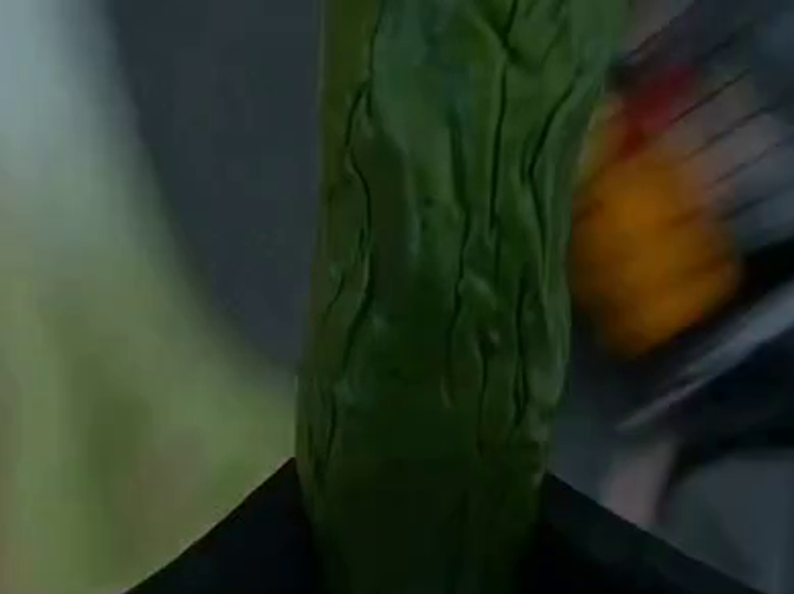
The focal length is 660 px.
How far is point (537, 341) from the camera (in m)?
0.074
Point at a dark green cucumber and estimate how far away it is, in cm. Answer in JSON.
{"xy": [435, 307], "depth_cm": 7.1}
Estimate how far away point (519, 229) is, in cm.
7.0
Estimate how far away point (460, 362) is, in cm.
7.3
